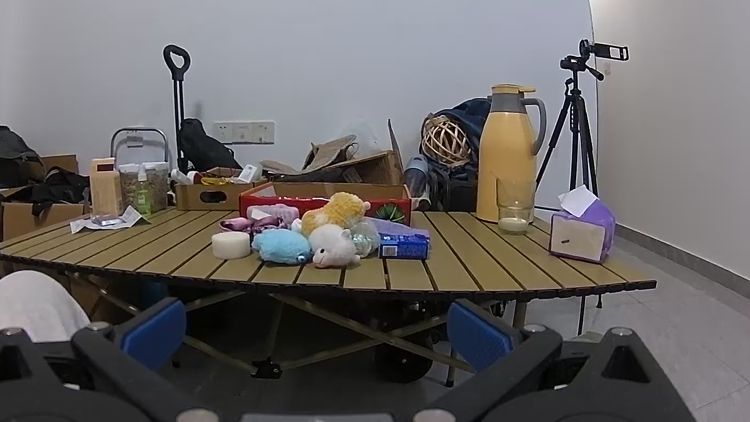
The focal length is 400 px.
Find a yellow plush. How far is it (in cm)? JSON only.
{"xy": [345, 211], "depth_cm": 60.3}
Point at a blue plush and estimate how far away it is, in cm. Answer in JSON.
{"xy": [276, 245], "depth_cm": 57.0}
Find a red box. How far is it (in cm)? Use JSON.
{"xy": [390, 201], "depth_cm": 72.4}
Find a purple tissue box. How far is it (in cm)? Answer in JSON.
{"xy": [586, 238], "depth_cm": 53.4}
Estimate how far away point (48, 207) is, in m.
1.04
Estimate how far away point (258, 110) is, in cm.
156.3
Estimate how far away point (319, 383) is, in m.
1.09
